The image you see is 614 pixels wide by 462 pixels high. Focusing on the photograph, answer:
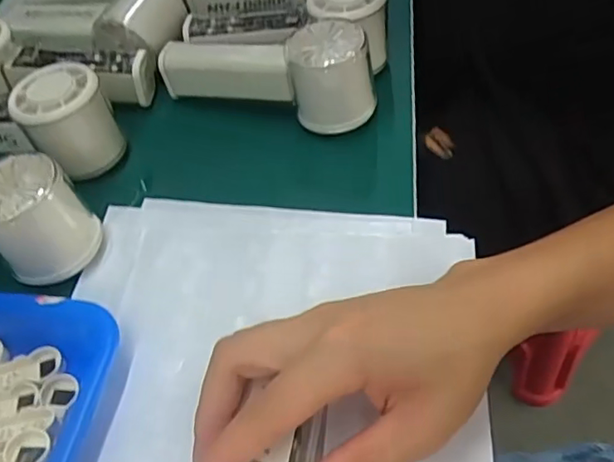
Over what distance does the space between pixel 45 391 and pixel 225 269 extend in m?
0.113

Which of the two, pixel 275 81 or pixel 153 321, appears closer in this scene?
pixel 153 321

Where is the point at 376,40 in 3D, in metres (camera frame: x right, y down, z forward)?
(0.049, -0.136, 0.406)

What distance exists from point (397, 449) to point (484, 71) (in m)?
0.480

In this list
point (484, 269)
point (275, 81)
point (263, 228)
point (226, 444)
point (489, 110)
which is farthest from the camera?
point (489, 110)

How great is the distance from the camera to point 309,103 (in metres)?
0.382

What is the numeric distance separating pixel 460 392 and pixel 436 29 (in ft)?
1.572

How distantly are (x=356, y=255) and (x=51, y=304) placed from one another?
169 millimetres

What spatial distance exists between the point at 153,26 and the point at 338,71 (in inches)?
7.76

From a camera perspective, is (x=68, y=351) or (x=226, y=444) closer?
(x=226, y=444)

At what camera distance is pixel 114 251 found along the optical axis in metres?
0.349

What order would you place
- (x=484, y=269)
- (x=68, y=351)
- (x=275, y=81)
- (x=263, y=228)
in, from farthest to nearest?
(x=275, y=81) → (x=263, y=228) → (x=68, y=351) → (x=484, y=269)

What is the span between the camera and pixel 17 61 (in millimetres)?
411

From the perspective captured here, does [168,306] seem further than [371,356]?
Yes

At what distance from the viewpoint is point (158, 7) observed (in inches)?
17.96

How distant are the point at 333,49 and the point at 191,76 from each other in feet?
0.357

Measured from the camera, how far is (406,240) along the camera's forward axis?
337mm

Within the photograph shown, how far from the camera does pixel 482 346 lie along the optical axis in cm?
23.8

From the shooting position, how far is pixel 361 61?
365mm

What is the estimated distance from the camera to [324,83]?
366mm

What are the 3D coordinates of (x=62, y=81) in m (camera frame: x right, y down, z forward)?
(-0.156, -0.095, 0.364)

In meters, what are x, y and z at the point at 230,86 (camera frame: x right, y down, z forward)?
(-0.055, -0.103, 0.405)

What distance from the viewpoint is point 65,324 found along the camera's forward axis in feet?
1.000
